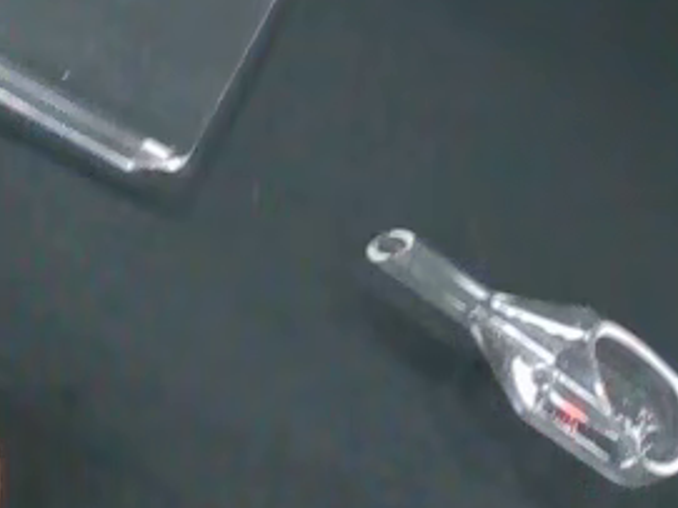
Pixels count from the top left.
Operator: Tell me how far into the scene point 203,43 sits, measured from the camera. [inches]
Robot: 17.5 inches
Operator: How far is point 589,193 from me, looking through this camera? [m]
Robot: 0.478 metres
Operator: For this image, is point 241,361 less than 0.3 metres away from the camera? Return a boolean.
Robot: false
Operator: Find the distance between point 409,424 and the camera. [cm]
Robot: 40.7 centimetres
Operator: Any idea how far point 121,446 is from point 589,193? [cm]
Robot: 17.9 centimetres
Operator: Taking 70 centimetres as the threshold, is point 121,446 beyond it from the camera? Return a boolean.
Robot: false
